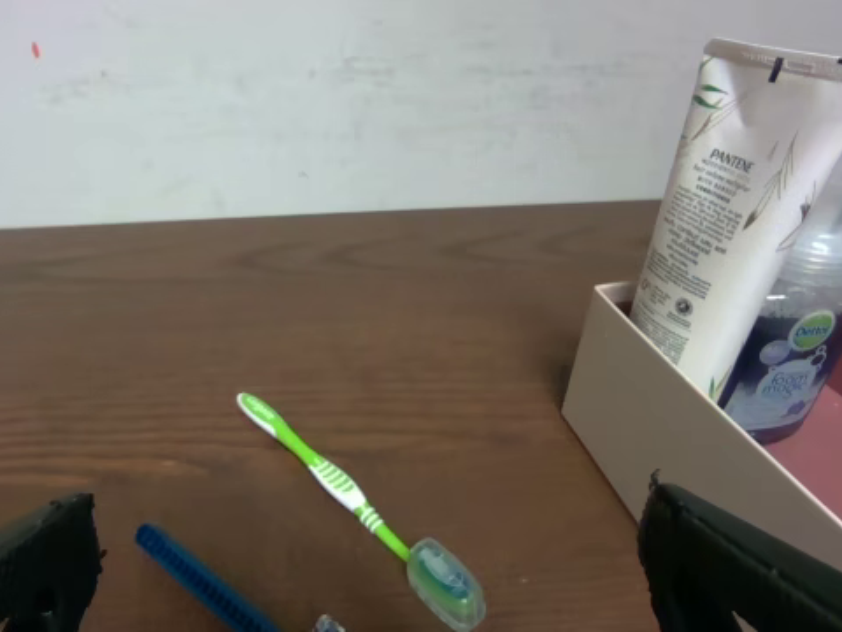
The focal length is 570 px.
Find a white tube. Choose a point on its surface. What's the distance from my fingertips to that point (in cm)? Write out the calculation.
Where the fingertips would meet: at (352, 519), depth ≈ 9.5 cm
White tube: at (781, 99), depth ≈ 20.7 cm
Ahead = object depth − fingertip depth = 20.7 − 9.5 = 11.2 cm
Right of the fingertips ≈ 15.6 cm
Down from the fingertips ≈ -11.4 cm
Distance = √(ahead² + right² + down²) = √(11.2² + 15.6² + (-11.4)²) = 22.3 cm
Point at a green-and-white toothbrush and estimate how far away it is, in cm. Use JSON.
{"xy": [442, 580], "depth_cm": 23.6}
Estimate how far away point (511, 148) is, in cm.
59.3
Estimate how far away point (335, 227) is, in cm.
58.2
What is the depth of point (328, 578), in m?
0.261
